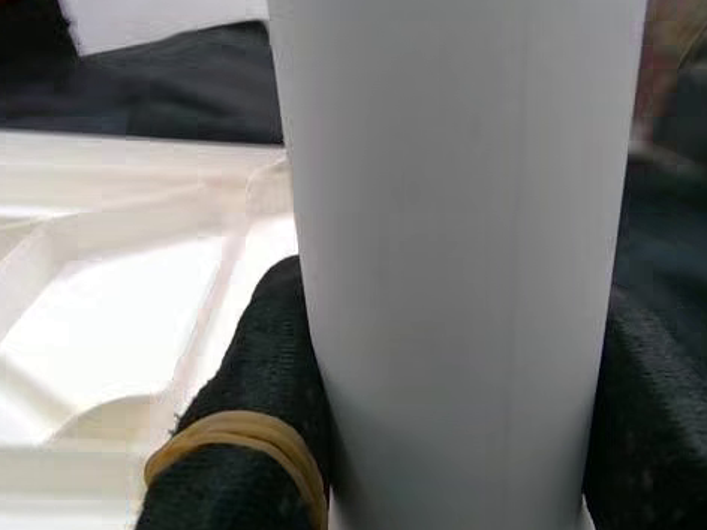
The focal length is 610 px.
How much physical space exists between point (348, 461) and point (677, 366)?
0.126ft

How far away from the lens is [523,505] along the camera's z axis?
7.0 cm

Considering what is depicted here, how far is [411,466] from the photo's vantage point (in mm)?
67

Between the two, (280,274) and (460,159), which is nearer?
(460,159)

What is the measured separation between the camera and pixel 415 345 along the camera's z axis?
0.196ft

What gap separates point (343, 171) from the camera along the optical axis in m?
0.058

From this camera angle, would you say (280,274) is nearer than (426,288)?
No

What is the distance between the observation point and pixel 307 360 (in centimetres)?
6.9

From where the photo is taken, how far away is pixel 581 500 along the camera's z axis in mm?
76

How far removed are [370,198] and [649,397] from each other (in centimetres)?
3.5

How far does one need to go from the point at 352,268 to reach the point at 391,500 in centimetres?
3.0

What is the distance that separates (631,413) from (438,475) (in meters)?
0.022

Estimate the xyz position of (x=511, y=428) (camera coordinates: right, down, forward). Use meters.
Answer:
(0.017, 0.017, 0.063)

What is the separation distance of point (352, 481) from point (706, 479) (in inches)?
1.51

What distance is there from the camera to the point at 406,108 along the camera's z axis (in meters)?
0.053

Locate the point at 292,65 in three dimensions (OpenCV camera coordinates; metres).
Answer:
(-0.006, -0.019, 0.060)

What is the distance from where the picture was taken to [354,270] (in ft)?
0.197

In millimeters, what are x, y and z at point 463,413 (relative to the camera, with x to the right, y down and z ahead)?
(11, 15, 62)

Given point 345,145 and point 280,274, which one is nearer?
point 345,145

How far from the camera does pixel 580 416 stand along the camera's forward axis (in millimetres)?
67
